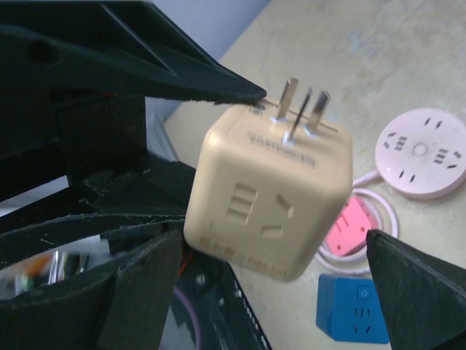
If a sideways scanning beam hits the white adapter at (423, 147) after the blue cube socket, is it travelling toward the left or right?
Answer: right
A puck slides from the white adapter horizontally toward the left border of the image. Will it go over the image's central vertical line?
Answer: yes
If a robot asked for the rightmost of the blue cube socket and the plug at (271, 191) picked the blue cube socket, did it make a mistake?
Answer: no
